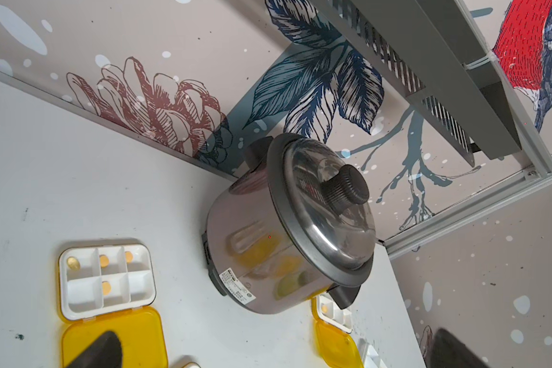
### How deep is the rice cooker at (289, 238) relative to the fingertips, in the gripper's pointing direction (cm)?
21.3 centimeters

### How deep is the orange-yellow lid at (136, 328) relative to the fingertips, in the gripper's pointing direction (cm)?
17.2 centimeters

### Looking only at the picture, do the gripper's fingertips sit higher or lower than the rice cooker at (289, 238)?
lower

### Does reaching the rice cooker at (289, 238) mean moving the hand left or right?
right

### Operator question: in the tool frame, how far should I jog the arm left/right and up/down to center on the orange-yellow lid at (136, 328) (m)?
left 0.147 meters / down 0.219 meters

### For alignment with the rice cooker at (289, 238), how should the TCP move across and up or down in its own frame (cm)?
right 1.8 centimeters / down 13.8 centimeters

